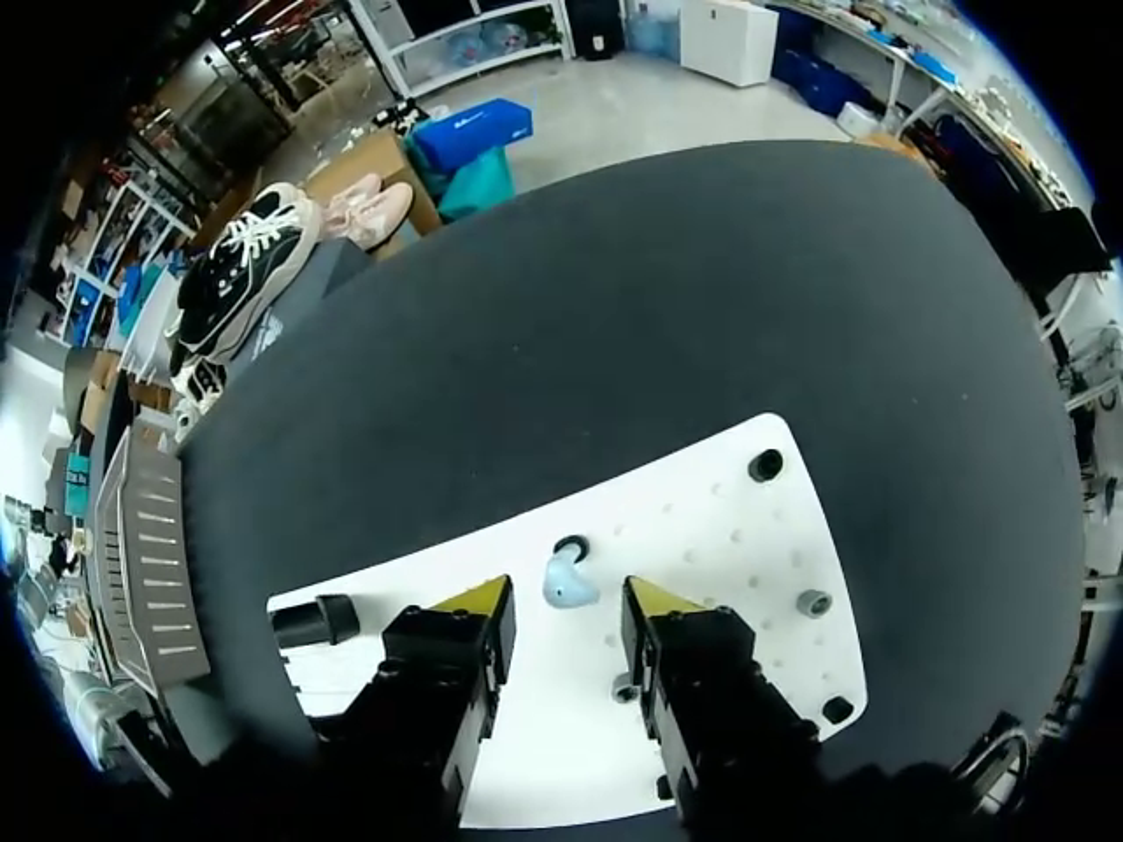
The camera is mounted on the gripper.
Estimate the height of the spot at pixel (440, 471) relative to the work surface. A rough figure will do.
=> about 0cm
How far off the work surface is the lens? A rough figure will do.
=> about 15cm
